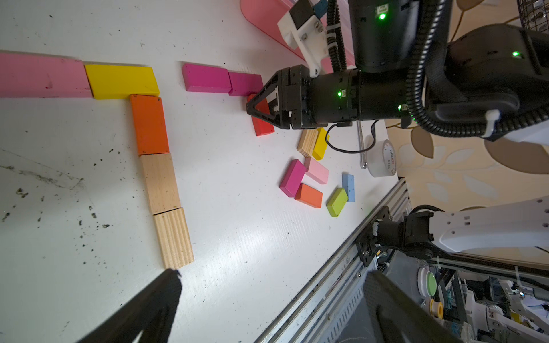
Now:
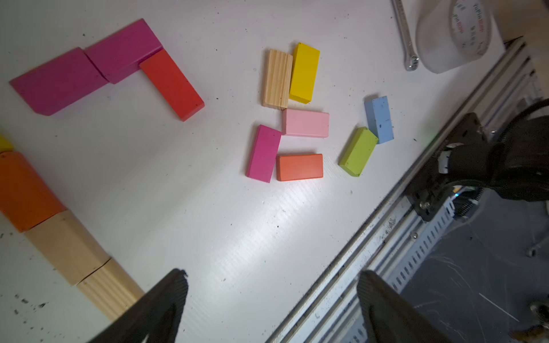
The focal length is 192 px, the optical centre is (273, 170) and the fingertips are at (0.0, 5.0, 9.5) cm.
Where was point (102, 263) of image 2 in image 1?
[179, 206]
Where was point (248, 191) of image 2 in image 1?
[278, 198]
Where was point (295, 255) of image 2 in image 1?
[293, 262]
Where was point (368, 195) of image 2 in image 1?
[337, 234]
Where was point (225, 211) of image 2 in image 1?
[261, 206]
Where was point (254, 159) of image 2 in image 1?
[289, 178]
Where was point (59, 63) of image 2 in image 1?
[214, 70]
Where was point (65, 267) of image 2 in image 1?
[155, 196]
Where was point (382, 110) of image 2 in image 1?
[351, 182]
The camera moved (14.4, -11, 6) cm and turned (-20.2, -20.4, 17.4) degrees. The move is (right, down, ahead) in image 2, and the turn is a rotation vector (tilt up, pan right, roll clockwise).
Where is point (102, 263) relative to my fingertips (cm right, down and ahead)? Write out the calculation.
Match in image 1: (179, 206)
Lens distortion: small
Without the rotation = (179, 206) rotated by (20.2, 20.4, -17.4) degrees = (258, 152)
Shift in x = 258 − 102 = 156 px
Pixels from centre = 258 − 273 = -15 px
Depth = (focal length × move right − pixels from centre × move ahead) ÷ shift = (192 × 14.4 − (-15) × 6) ÷ 156 = (2764.8 − (-90)) ÷ 156 = 2854.8 ÷ 156 = 18.3 cm
Right of the camera ≈ -16.4 cm
Down from the camera ≈ 8.4 cm
From the fingertips = (right, down, depth) − fingertips = (-16.4, 8.4, 18.3) − (0.0, 5.0, 9.5) = (-16.4, 3.4, 8.8) cm
Between the fingers? no
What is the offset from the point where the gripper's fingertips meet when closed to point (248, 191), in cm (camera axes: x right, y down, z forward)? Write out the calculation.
Match in image 1: (278, 198)
Lens distortion: small
Without the rotation = (278, 198) rotated by (20.2, 20.4, -17.4) degrees = (349, 115)
Shift in x = 349 − 248 = 101 px
Pixels from centre = 349 − 273 = 76 px
Depth = (focal length × move right − pixels from centre × move ahead) ÷ shift = (192 × 14.4 − 76 × 6) ÷ 101 = (2764.8 − 456) ÷ 101 = 2308.8 ÷ 101 = 22.9 cm
Right of the camera = (x − centre x) × depth ÷ focal length = (248 − 273) × 22.9 ÷ 192 = -3.0 cm
Down from the camera = (y − centre y) × depth ÷ focal length = (191 − 170) × 22.9 ÷ 192 = 2.5 cm
From the fingertips = (right, down, depth) − fingertips = (-3.0, 2.5, 22.9) − (0.0, 5.0, 9.5) = (-3.0, -2.5, 13.4) cm
Between the fingers? no
